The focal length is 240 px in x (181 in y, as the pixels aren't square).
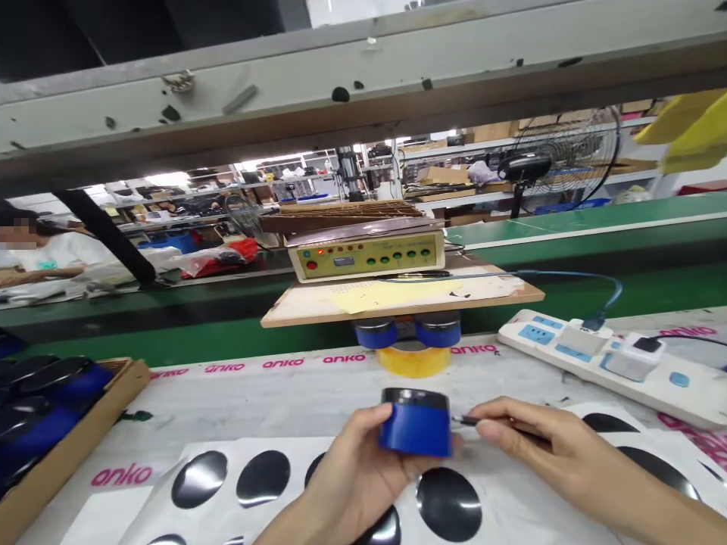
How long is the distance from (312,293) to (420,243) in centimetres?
21.1

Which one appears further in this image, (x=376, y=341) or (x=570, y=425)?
(x=376, y=341)

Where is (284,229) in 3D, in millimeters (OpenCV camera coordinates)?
(-214, -153, 634)

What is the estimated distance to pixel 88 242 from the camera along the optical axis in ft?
5.200

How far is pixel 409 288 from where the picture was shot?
0.363 meters

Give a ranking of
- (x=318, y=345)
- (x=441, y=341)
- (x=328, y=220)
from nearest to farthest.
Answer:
(x=441, y=341)
(x=318, y=345)
(x=328, y=220)

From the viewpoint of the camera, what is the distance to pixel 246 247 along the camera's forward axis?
955mm

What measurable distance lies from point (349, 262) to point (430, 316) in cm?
17.9

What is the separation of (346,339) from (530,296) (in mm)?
282

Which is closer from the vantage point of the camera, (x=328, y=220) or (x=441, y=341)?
(x=441, y=341)

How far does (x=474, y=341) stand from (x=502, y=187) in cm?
221.2

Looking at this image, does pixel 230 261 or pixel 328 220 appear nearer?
pixel 328 220

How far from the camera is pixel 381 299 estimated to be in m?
0.339

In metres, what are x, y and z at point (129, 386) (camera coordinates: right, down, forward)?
(-0.342, 0.221, 0.342)

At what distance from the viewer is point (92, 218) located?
664 mm

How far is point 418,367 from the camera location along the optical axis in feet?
1.024

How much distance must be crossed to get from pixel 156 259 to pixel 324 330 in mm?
951

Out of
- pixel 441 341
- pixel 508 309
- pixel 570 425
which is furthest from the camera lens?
pixel 508 309

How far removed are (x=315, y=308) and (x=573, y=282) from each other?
573 mm

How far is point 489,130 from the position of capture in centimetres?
168.2

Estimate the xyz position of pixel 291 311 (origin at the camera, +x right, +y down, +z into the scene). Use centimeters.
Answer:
(-10.5, 7.5, 34.3)

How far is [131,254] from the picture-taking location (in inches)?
29.00

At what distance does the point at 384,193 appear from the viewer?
193.6 centimetres
